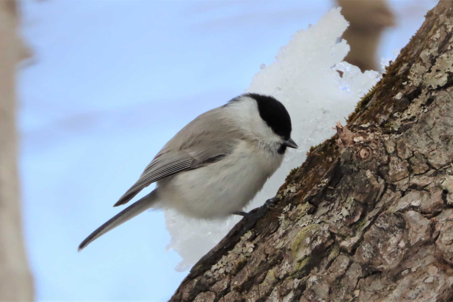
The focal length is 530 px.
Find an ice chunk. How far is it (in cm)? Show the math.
Position in the image: (305, 108)
Edges: (180, 270), (346, 23)
Apparent size = sqrt((346 - 180)^2 + (270 - 23)^2) = 298 px
Physical size: about 13.4 cm
Distance from the camera = focal length * physical size / apparent size = 530 * 13.4 / 298 = 23.8 cm
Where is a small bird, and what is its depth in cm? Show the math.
Position in the image: (212, 162)
Edges: (78, 247), (288, 115)
Apparent size = sqrt((288 - 78)^2 + (247 - 115)^2) = 248 px
Physical size: about 11.4 cm
Distance from the camera = focal length * physical size / apparent size = 530 * 11.4 / 248 = 24.4 cm
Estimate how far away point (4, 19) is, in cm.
27.8
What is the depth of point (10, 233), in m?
0.252
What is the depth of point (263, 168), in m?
0.238
